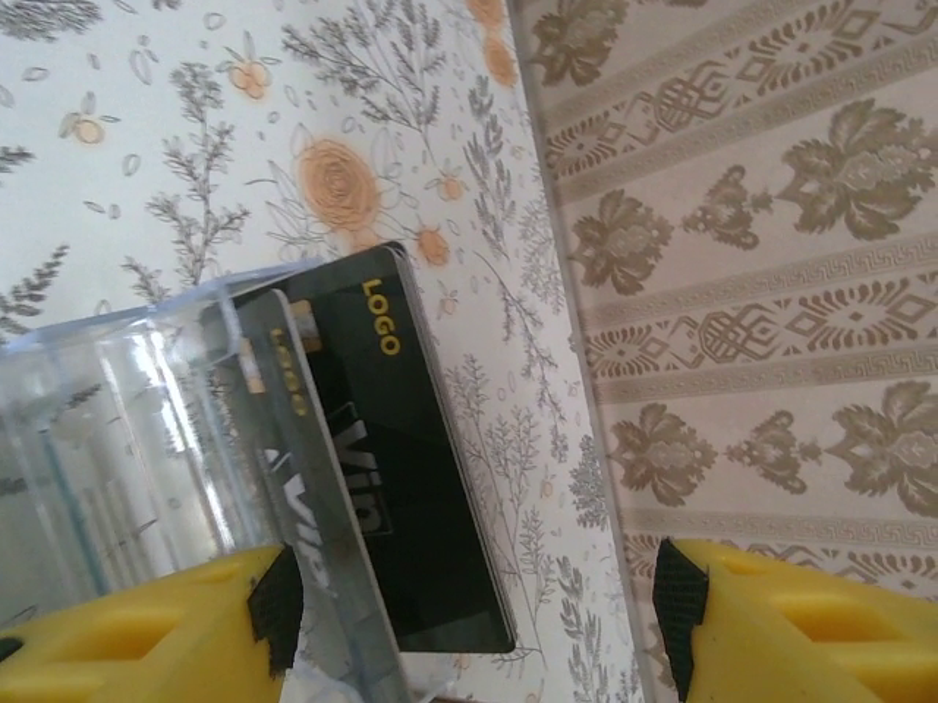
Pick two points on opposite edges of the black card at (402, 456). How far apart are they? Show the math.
Real span ≈ 9.0 cm
Edge pixels: (338, 261), (468, 652)
Apparent span = √((468 − 338)² + (652 − 261)²) = 412 px
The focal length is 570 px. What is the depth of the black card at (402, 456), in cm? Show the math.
Depth = focal length × real span / apparent span = 570 × 9.0 / 412 = 12.5 cm
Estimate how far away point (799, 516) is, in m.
0.32
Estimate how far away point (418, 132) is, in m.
0.29
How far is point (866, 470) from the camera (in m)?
0.30
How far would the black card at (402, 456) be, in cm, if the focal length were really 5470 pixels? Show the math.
Depth = focal length × real span / apparent span = 5470 × 9.0 / 412 = 119.5 cm
